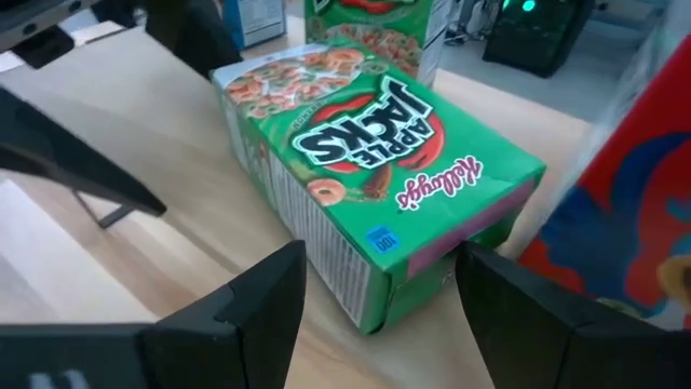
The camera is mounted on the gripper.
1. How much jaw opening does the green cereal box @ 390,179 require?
7.9 centimeters
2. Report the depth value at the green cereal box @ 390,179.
10.8 centimeters
